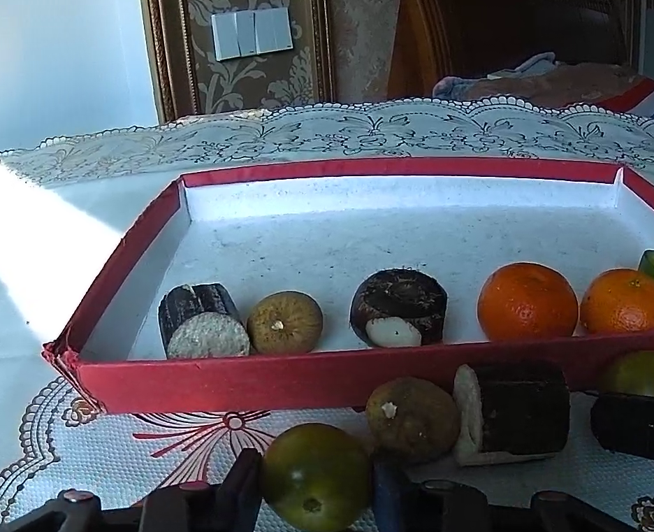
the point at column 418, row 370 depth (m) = 0.171
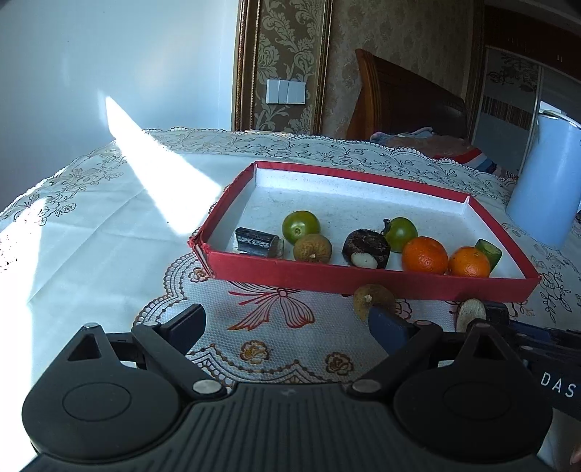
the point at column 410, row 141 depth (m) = 1.109
